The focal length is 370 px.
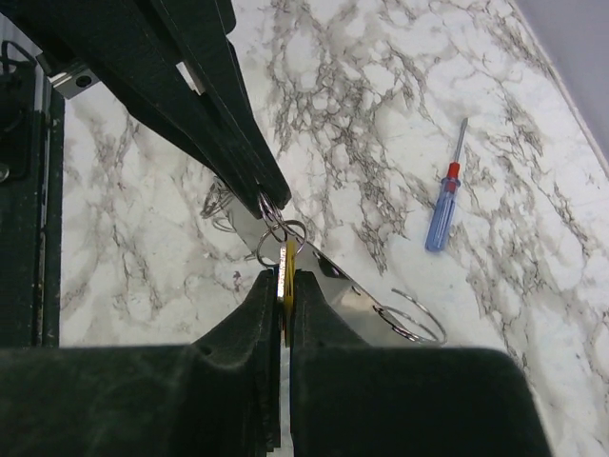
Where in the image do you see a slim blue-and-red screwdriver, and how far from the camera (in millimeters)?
[444, 195], 459 millimeters

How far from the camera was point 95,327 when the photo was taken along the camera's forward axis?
42.3 centimetres

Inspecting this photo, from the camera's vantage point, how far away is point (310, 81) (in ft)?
1.775

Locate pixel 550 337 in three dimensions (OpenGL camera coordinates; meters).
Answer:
(0.274, -0.120, -0.415)

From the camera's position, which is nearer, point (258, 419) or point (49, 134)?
point (258, 419)

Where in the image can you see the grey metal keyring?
(304, 232)

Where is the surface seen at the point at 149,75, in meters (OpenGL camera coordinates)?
(-0.046, 0.045, -0.107)

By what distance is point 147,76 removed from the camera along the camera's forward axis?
107 millimetres

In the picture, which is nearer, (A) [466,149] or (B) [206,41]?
(B) [206,41]

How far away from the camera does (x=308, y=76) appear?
544 mm

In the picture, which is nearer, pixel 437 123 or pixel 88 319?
pixel 88 319

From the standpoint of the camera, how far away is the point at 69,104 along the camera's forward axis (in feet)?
1.742

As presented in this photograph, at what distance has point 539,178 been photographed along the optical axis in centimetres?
48.4

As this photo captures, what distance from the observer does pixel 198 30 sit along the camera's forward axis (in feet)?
0.353

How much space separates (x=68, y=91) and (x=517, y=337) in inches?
18.13

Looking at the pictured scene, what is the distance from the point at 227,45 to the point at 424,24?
57.6 cm

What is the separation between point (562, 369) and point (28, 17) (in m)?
0.516

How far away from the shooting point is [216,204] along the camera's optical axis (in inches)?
18.67

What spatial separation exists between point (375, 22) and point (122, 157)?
431mm
